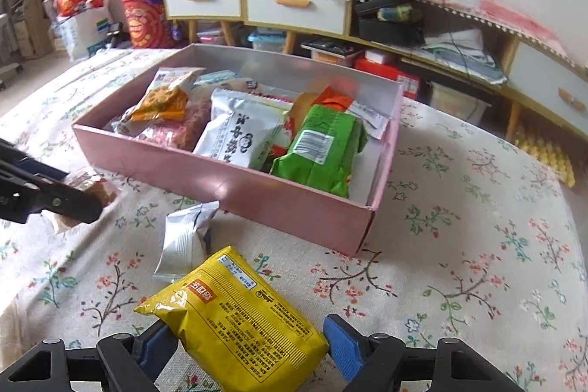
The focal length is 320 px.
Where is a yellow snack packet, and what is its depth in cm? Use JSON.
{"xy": [242, 333], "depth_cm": 11.8}
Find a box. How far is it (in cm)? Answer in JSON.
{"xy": [233, 186], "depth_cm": 20.1}
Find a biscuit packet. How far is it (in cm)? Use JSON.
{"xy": [102, 191], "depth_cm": 18.9}
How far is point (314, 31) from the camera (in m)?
0.893
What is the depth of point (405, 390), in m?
0.142
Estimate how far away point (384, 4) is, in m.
0.688
